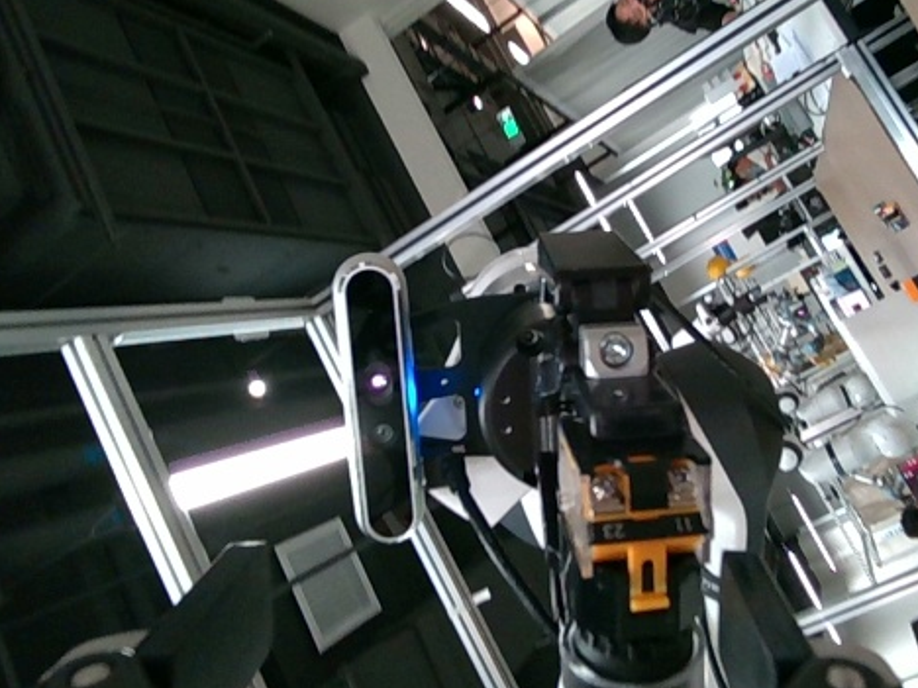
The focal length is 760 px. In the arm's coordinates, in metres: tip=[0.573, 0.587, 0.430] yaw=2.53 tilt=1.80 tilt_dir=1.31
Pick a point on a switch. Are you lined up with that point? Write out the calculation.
Switch: at (634, 553)
Going straight down, the gripper lands: right of the picture
Offset right in the picture ≈ 0.056 m, ignoring height (the point only appears left of the landing spot because of the viewpoint)
Offset up in the picture ≈ -0.039 m
Picture right, in the arm's axes = (cos(yaw), sin(yaw)) = (cos(2.53), sin(2.53)) = (-0.819, 0.574)
Picture up, in the arm's axes = (-sin(yaw), cos(yaw)) = (-0.574, -0.819)
Move = offset right * picture right + offset up * picture up = 0.056 * (-0.819, 0.574) + (-0.039) * (-0.574, -0.819) = (-0.023, 0.064) m
Target = tip + move = (0.573, 0.587) + (-0.023, 0.064) = (0.550, 0.651) m
Length of the move = sqrt((-0.023)^2 + 0.064^2) = 0.068 m
Lined up (within 0.02 m)? 0.068 >= 0.02, so no
